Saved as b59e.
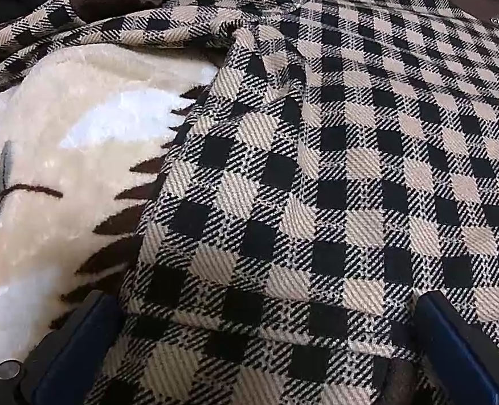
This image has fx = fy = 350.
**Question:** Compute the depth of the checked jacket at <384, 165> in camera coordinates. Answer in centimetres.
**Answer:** ~14.2 centimeters.

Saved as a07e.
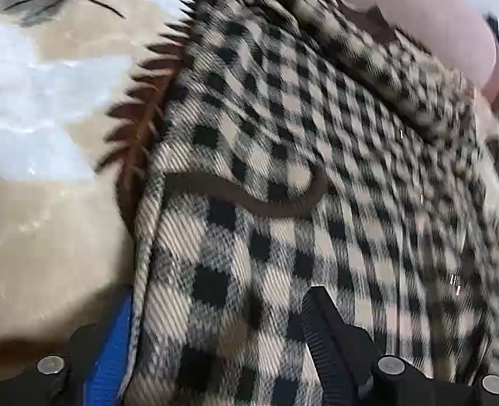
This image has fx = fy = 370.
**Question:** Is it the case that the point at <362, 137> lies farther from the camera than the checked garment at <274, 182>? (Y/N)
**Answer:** Y.

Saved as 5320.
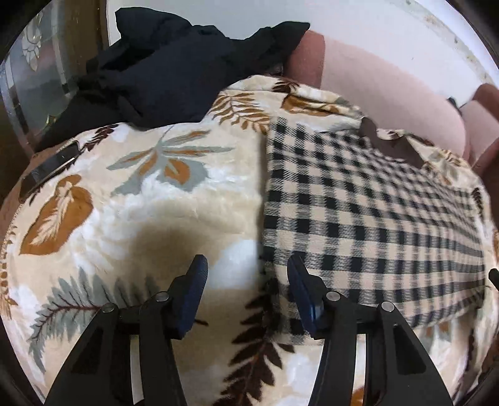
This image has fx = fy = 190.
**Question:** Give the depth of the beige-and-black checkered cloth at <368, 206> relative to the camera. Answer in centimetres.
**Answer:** ~17.1 centimeters.

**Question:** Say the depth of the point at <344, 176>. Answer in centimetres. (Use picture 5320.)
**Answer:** ~19.6 centimeters.

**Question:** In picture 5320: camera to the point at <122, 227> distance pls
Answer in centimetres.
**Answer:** ~16.0 centimeters.

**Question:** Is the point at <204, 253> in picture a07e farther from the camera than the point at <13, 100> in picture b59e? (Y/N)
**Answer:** N.

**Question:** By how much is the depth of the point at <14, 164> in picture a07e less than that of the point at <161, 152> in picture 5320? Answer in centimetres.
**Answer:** 11.2 centimeters.

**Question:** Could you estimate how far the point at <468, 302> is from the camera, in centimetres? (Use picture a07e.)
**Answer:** ~24.1 centimeters.

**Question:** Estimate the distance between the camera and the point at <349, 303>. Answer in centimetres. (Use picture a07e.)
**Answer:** ~16.9 centimeters.

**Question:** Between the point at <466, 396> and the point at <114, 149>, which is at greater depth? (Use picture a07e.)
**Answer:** The point at <114, 149>.

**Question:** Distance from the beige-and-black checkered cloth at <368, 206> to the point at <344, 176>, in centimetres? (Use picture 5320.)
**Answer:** ~4.6 centimeters.

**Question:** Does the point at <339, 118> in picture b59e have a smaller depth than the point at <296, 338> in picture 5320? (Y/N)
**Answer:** N.

